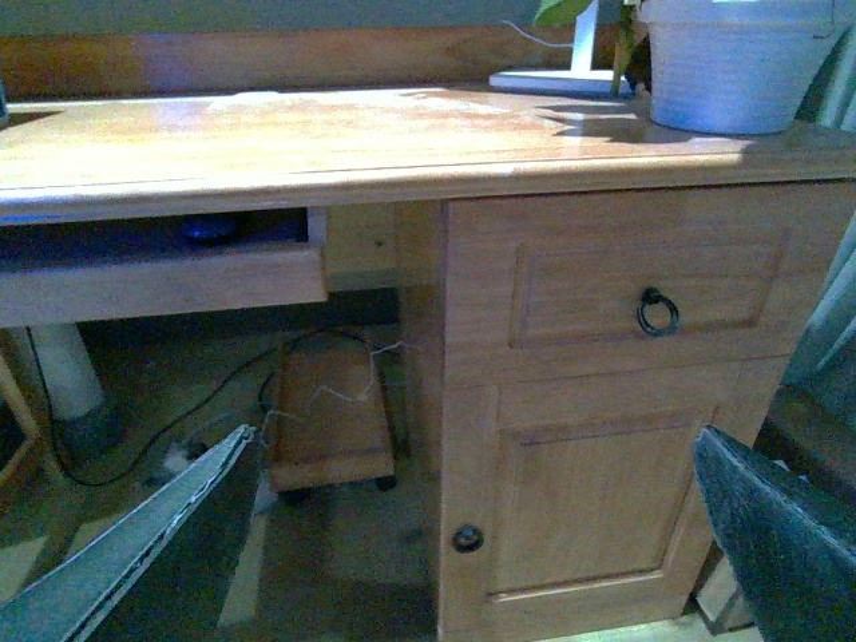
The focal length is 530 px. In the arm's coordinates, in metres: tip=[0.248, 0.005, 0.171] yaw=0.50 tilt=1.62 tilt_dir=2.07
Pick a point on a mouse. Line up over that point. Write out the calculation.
Mouse: at (206, 229)
Going straight down, the gripper lands at: (468, 588)
Error right in the picture ≈ -0.187 m
Error up in the picture ≈ 0.333 m
Picture right, in the arm's axes = (cos(yaw), sin(yaw)) = (cos(0.50), sin(0.50)) = (0.878, 0.479)
Picture up, in the arm's axes = (-sin(yaw), cos(yaw)) = (-0.479, 0.878)
Move = error right × picture right + error up × picture up = -0.187 × (0.878, 0.479) + 0.333 × (-0.479, 0.878) = (-0.324, 0.203) m
Goal = tip + move = (0.248, 0.005) + (-0.324, 0.203) = (-0.076, 0.208) m
Length of the move = √((-0.324)² + 0.203²) = 0.382 m
Lined up before the move (within 0.02 m)? 0.382 ≥ 0.02, so no
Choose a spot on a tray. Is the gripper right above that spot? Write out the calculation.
Tray: at (161, 282)
Going straight down, the gripper lands at: (468, 588)
Error right in the picture ≈ -0.222 m
Error up in the picture ≈ 0.307 m
Picture right, in the arm's axes = (cos(yaw), sin(yaw)) = (cos(0.50), sin(0.50)) = (0.878, 0.479)
Picture up, in the arm's axes = (-sin(yaw), cos(yaw)) = (-0.479, 0.878)
Move = error right × picture right + error up × picture up = -0.222 × (0.878, 0.479) + 0.307 × (-0.479, 0.878) = (-0.342, 0.163) m
Goal = tip + move = (0.248, 0.005) + (-0.342, 0.163) = (-0.094, 0.168) m
Length of the move = √((-0.342)² + 0.163²) = 0.379 m
Lined up (within 0.02 m)? 0.379 ≥ 0.02, so no
